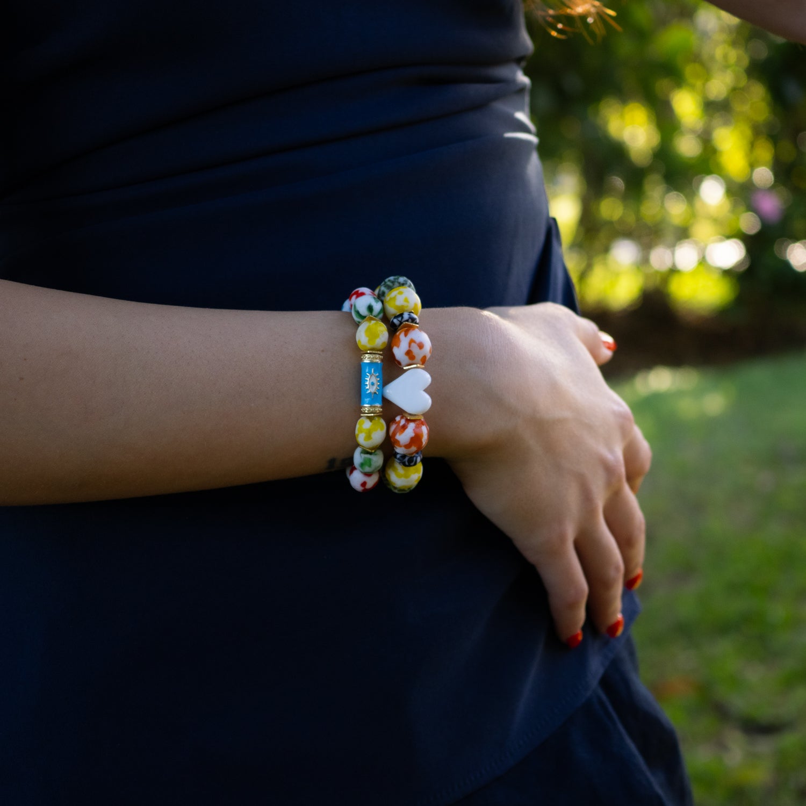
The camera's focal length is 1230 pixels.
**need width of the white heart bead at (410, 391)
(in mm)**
15 mm.

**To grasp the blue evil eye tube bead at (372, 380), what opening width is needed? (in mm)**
7 mm.

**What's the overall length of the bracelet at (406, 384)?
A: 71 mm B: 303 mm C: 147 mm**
A

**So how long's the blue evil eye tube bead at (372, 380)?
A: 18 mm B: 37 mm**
A

